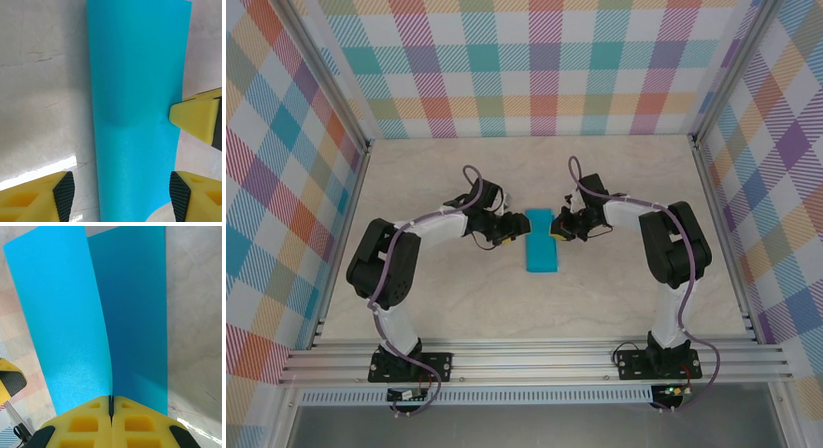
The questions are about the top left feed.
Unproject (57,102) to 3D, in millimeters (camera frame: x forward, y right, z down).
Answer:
(117, -34, -5)

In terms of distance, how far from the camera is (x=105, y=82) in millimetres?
115

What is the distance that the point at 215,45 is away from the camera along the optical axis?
9.02 inches

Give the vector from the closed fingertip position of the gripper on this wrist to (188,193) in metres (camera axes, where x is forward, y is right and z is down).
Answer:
(-0.026, 0.024, -0.004)

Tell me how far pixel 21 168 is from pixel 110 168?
0.059m

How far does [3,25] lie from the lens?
0.092 metres

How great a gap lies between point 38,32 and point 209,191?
11.3 cm

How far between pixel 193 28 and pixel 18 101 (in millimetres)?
186

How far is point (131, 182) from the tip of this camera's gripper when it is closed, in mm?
55

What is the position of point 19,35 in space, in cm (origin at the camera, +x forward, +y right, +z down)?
(9.7, -4.8, -4.0)

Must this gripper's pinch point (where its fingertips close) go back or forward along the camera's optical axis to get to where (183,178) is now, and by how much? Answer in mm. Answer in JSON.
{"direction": "back", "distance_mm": 17}

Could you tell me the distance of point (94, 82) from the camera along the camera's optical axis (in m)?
0.119

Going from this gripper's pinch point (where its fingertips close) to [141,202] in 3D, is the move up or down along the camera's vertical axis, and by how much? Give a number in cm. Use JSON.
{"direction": "down", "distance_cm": 4.4}

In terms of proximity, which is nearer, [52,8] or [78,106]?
[52,8]

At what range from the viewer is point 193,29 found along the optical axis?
192 mm

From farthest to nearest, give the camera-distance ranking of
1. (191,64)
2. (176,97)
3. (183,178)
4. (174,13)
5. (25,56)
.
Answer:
1. (191,64)
2. (176,97)
3. (174,13)
4. (25,56)
5. (183,178)

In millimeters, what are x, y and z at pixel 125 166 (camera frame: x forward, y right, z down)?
(135, 11, 42)

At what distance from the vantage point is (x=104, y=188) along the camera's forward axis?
14.2 cm

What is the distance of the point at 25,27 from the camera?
0.098 meters

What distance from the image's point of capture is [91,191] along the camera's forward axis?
0.493 feet

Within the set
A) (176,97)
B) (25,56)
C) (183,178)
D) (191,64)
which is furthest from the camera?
(191,64)

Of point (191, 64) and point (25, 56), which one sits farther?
point (191, 64)

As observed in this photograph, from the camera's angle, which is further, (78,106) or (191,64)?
(191,64)

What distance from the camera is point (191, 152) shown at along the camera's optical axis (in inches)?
9.78

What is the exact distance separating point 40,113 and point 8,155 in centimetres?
3.0

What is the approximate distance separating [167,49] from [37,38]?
0.086 metres

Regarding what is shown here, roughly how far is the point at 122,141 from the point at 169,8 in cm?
9.6
